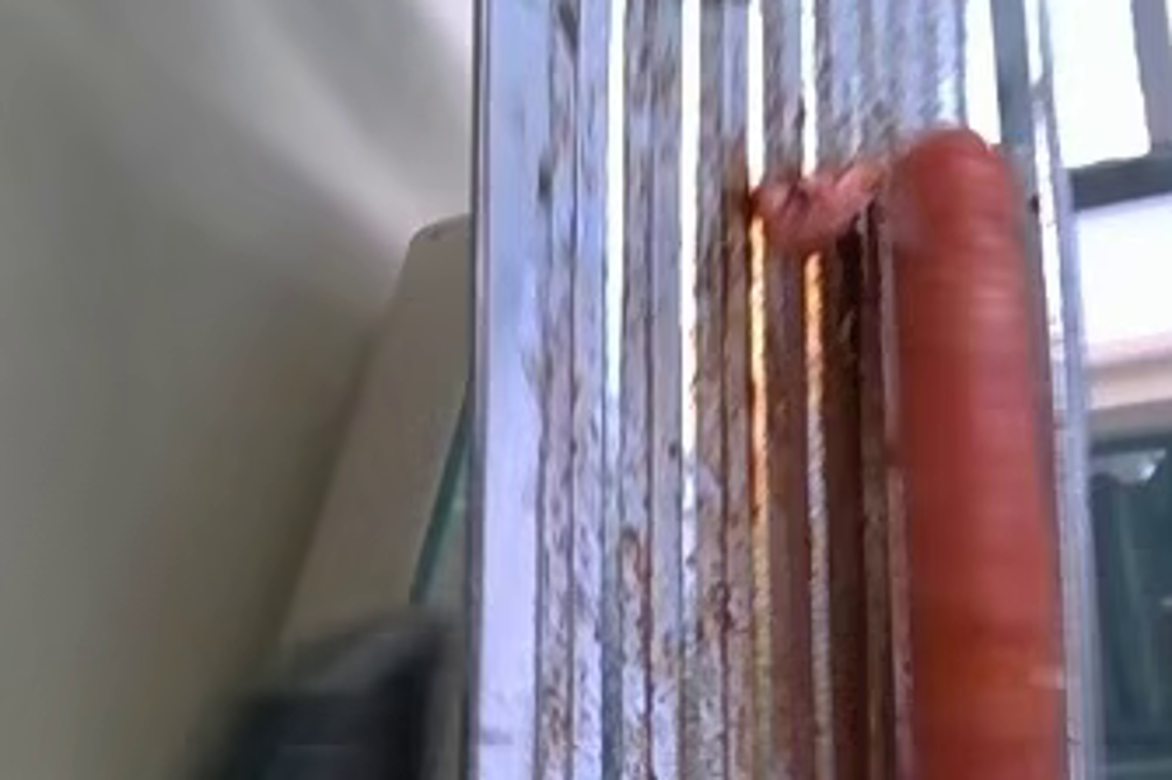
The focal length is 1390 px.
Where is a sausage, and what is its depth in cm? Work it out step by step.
Location: (970, 578)
Endpoints: (901, 576), (1058, 573)
Span in the image = sqrt((1058 - 901)^2 + (576 - 573)^2) = 157 px
Actual span ≈ 1.9 cm
Distance from the camera = focal length * actual span / span in the image = 1390 * 1.9 / 157 = 16.8 cm
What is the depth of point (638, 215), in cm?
14.1
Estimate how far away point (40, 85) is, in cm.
19.6
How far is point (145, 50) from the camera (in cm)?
21.9
